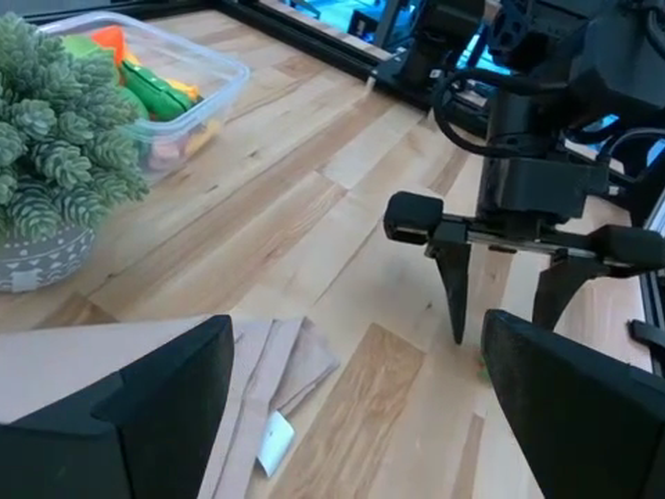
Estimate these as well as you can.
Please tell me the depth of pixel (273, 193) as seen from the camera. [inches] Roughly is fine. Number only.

17

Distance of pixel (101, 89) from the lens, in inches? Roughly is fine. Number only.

10

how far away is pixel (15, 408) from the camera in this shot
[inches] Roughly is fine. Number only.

8

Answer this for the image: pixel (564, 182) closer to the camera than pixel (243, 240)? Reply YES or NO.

YES.

